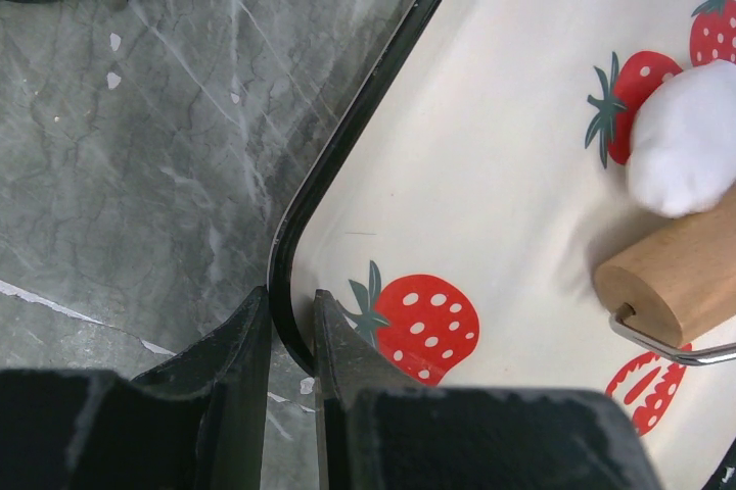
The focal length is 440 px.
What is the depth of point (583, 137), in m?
0.176
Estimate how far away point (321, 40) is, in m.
0.142
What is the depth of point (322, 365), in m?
0.088
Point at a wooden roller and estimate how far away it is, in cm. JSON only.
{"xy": [676, 276], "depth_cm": 16.0}
